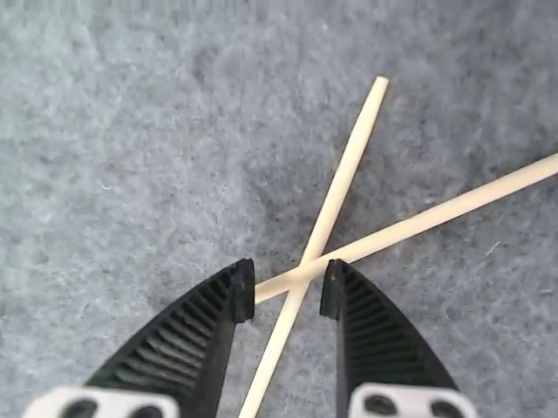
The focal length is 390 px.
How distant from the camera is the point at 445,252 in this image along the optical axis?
5.30 inches

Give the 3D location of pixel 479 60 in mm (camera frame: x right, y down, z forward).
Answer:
(58, -45, 120)

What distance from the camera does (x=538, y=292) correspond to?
0.452ft

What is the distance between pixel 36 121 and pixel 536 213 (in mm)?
166

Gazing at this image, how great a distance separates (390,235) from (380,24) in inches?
2.60

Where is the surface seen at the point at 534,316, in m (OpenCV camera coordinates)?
(0.088, 0.038, 0.140)

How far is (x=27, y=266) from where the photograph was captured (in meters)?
0.138

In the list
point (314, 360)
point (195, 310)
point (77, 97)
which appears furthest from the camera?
point (314, 360)

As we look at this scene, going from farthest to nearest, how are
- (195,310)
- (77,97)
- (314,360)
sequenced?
(314,360) > (77,97) > (195,310)

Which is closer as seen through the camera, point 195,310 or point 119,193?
point 195,310

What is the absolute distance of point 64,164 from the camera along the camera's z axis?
129 millimetres

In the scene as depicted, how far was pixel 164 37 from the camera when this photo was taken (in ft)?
0.392

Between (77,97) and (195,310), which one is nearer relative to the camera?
(195,310)

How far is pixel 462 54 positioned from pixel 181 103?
8.7 cm

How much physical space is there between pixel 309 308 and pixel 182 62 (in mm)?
92

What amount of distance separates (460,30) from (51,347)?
0.175 metres

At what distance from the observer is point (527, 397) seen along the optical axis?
148 mm

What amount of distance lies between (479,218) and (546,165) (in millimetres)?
26

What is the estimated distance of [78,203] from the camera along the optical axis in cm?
13.2

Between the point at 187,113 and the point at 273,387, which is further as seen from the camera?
the point at 273,387

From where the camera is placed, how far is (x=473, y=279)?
0.449 ft

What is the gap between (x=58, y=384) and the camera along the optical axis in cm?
14.8

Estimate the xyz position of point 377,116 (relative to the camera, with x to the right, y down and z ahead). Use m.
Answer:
(0.028, -0.029, 0.124)
